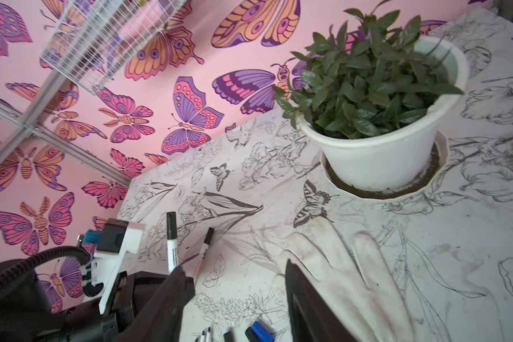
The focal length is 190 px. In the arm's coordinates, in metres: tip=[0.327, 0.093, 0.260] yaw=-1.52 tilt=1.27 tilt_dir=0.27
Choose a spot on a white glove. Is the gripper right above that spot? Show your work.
White glove: at (353, 284)
Going straight down, the gripper lands at: (347, 324)
Offset right in the picture ≈ 0.022 m
Offset up in the picture ≈ 0.038 m
Picture right, in the arm's axes = (cos(yaw), sin(yaw)) = (cos(-1.52), sin(-1.52)) = (0.051, -0.999)
Picture up, in the arm's axes = (-sin(yaw), cos(yaw)) = (0.999, 0.051)
Move = offset right × picture right + offset up × picture up = 0.022 × (0.051, -0.999) + 0.038 × (0.999, 0.051) = (0.039, -0.020) m
New position = tip + move = (0.327, 0.093) + (0.039, -0.020) = (0.366, 0.073) m
Length of the move = √(0.039² + (-0.020)²) = 0.044 m
Lined up (within 0.02 m)? 0.044 ≥ 0.02, so no
